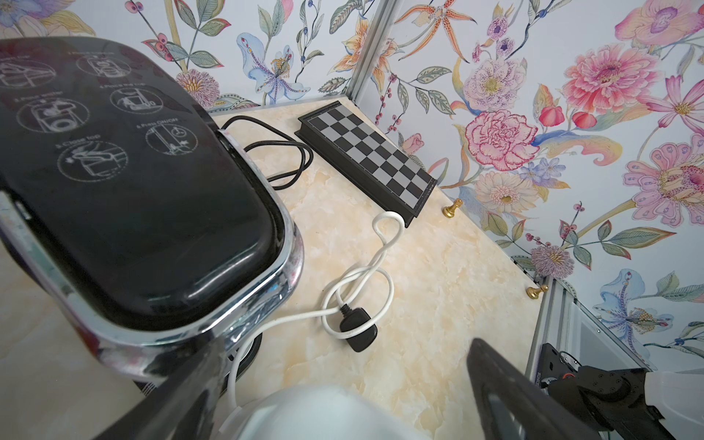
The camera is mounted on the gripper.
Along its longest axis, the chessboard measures 31.2cm.
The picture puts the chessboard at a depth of 53.5cm.
